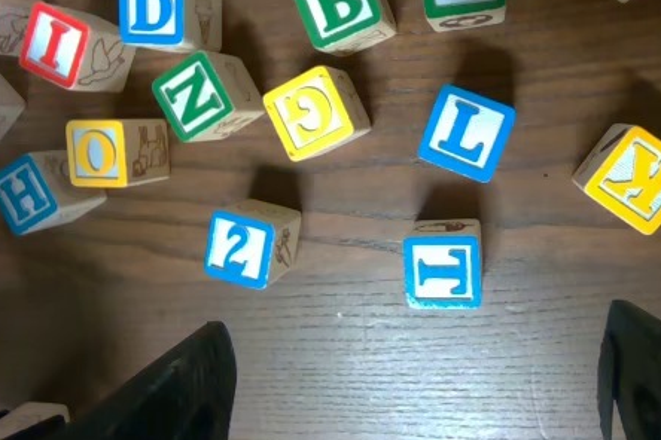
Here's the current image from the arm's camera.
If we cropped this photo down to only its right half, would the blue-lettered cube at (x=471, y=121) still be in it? yes
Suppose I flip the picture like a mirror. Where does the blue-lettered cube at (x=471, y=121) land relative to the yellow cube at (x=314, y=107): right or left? left
